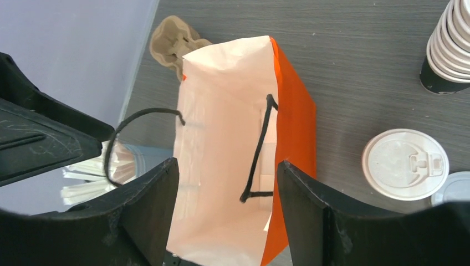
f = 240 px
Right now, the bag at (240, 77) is 18 cm from the gripper tips.
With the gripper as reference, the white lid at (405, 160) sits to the right.
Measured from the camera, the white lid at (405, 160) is 29 cm away.
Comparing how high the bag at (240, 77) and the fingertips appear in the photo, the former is higher.
